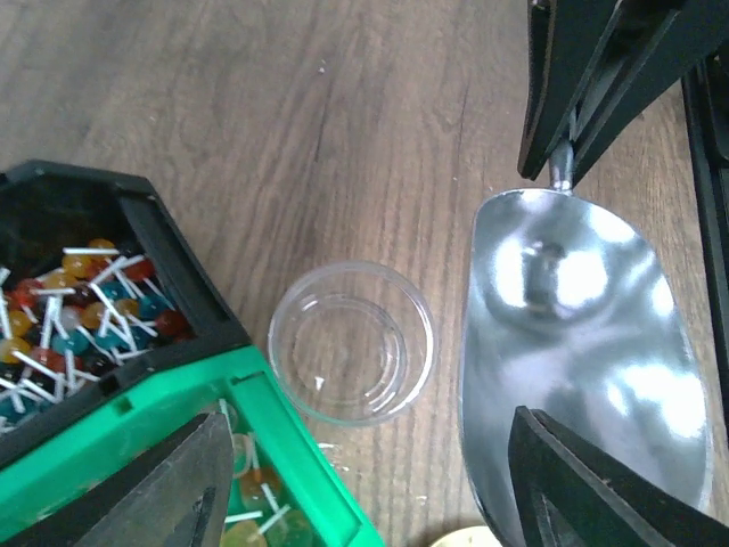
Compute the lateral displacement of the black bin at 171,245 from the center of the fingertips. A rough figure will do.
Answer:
110mm to the left
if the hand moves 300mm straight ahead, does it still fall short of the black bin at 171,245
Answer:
no
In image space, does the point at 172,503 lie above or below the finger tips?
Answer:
below
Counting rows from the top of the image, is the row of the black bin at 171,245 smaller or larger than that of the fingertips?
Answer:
smaller
